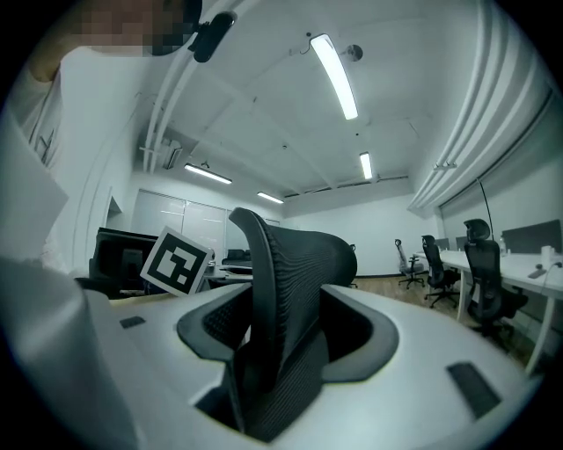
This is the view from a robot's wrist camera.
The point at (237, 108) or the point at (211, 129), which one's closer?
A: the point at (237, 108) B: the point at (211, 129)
A: the point at (237, 108)
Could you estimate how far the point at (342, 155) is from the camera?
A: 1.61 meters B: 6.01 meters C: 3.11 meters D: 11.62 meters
C: 3.11 meters
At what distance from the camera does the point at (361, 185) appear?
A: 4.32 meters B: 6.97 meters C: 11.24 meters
A: 4.32 meters
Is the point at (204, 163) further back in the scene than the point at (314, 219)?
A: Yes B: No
B: No
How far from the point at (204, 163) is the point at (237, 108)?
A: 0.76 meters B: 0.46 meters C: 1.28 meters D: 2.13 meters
C: 1.28 meters
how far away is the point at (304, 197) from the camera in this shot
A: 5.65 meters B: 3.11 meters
A: 5.65 meters
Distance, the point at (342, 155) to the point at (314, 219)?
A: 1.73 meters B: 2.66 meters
B: 2.66 meters
